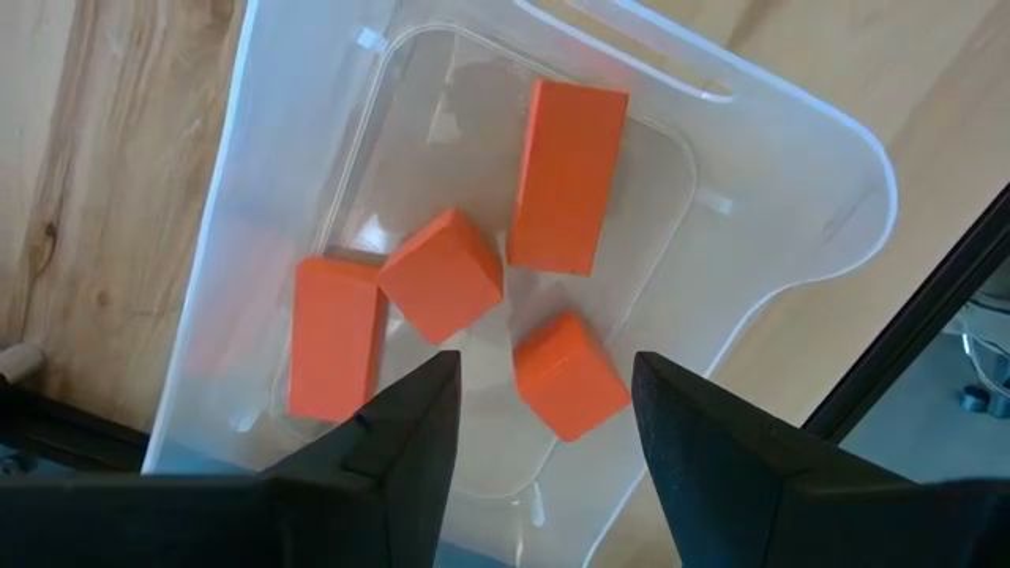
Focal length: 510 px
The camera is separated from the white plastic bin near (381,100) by 17.3 centimeters.
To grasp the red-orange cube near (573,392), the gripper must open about 3.2 centimeters.
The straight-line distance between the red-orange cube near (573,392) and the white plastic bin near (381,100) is 12.0 centimeters.
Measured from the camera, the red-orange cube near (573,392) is 17.7 centimeters away.
